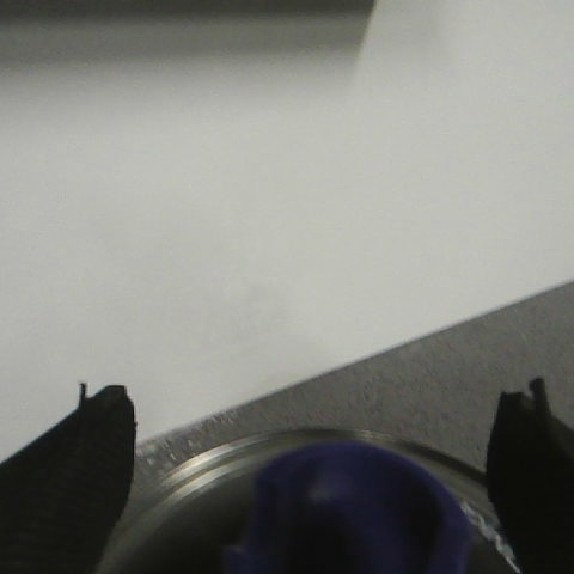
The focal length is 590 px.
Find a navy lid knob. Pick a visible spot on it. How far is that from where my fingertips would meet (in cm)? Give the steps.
Where the fingertips would meet: pixel (314, 430), depth ≈ 11.6 cm
Navy lid knob: pixel (346, 510), depth ≈ 16.1 cm
Ahead = object depth − fingertip depth = 16.1 − 11.6 = 4.5 cm
Right of the fingertips ≈ 0.8 cm
Down from the fingertips ≈ 3.4 cm
Total distance = √(ahead² + right² + down²) = √(4.5² + 0.8² + 3.4²) = 5.7 cm
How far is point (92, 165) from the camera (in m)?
0.339
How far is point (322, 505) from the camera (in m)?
0.162
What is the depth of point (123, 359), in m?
0.397
